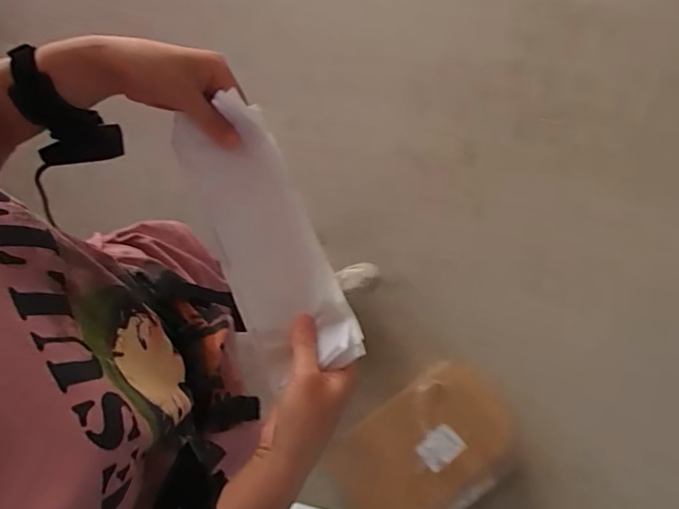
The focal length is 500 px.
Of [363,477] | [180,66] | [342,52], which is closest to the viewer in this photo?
[180,66]

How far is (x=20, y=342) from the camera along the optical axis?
0.263 metres

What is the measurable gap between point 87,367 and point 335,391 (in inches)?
7.04

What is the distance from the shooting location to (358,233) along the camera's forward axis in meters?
1.625

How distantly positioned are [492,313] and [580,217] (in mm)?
691

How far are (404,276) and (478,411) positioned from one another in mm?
433

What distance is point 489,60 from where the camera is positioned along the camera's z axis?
67.05 inches

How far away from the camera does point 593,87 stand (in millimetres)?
1896

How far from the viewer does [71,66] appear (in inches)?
15.93

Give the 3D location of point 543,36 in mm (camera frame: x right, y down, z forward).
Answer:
(758, -811, 1863)

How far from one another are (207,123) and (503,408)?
4.064 ft

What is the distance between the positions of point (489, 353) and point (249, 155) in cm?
118.3

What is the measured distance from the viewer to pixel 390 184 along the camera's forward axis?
1702mm

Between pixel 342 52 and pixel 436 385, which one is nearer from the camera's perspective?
pixel 436 385

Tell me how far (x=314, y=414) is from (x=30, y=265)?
213mm

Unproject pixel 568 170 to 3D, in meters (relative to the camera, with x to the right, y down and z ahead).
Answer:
(0.847, -0.309, 1.851)

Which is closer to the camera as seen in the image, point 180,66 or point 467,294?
point 180,66

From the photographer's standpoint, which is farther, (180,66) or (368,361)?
(368,361)

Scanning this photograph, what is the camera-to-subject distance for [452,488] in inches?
50.76

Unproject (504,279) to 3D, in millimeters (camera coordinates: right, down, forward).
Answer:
(489, 73, 1481)

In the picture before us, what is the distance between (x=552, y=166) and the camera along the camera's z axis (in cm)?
182.7

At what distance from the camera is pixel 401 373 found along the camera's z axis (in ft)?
4.671

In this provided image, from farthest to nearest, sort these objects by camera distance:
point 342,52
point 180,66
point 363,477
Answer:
1. point 342,52
2. point 363,477
3. point 180,66
